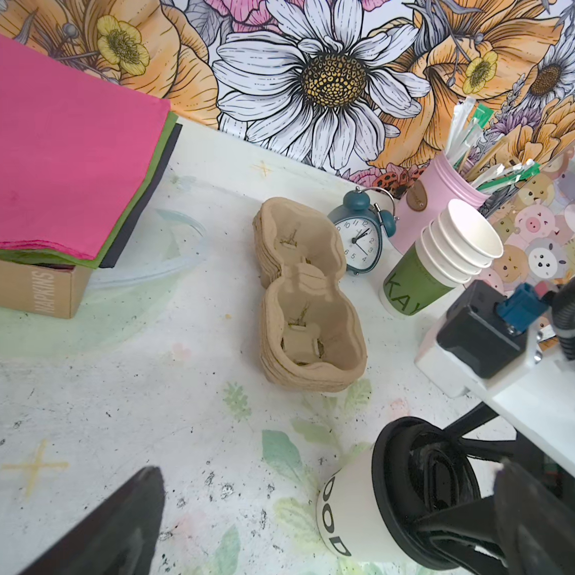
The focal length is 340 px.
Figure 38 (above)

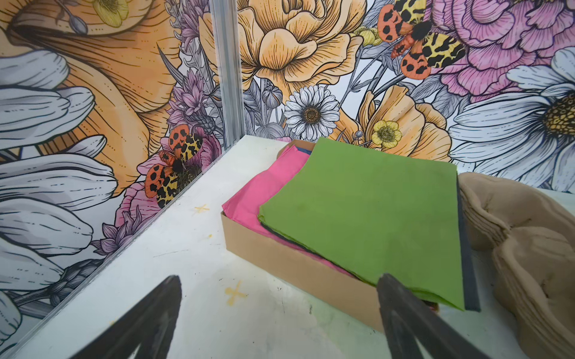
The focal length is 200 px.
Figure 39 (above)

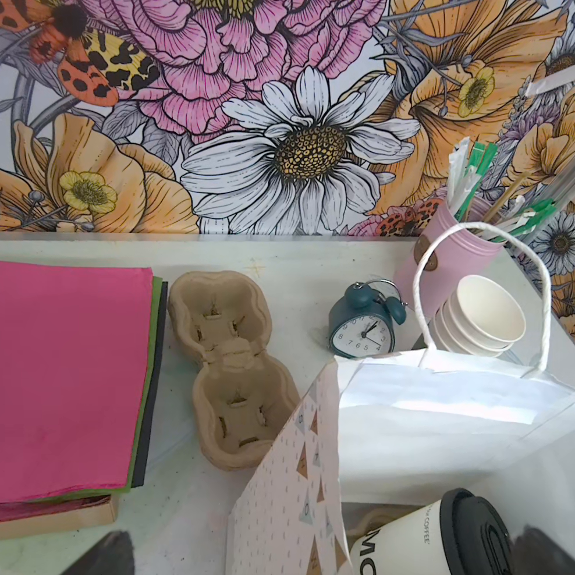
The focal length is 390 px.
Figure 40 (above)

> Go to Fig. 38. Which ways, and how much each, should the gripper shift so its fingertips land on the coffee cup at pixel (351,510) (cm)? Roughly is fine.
2 centimeters right, then 16 centimeters down, then 10 centimeters forward
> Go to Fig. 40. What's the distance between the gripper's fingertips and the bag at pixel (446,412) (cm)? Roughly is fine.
18 centimeters
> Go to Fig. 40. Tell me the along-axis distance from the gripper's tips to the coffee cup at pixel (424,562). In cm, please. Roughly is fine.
12 centimeters
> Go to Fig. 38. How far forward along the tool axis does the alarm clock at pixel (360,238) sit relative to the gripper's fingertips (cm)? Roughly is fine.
39 centimeters
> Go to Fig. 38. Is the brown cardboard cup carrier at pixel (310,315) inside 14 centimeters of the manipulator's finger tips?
no
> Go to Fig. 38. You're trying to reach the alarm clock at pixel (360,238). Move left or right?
right
